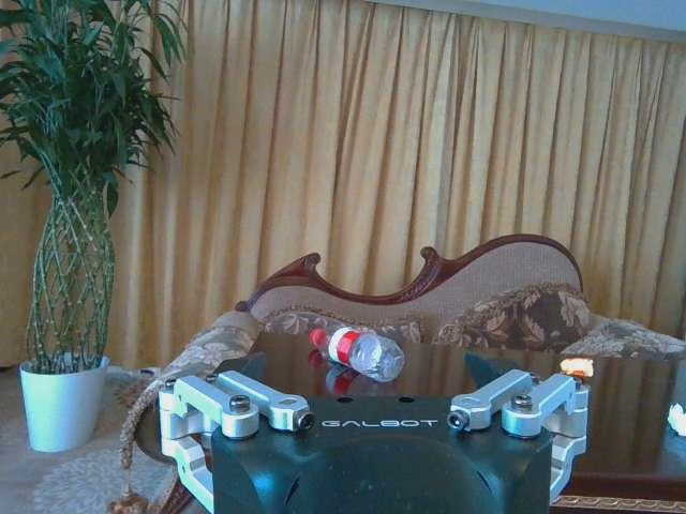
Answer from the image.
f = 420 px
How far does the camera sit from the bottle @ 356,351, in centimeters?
I'd say 65.4 centimeters.
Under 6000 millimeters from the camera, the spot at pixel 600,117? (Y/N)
Y
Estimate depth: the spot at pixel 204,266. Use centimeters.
249.9 centimeters from the camera.
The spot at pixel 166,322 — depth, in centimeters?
244.8 centimeters.
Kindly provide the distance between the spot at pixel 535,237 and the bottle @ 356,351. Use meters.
Just about 1.719 meters.
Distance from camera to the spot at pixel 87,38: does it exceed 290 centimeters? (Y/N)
N
